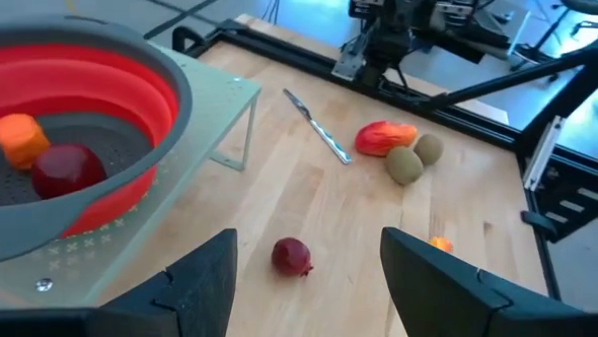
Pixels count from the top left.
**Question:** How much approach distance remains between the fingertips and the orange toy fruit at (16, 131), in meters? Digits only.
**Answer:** 0.143

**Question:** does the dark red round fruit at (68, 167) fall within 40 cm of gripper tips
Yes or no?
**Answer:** yes

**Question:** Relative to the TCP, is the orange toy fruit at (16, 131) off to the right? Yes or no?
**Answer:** no

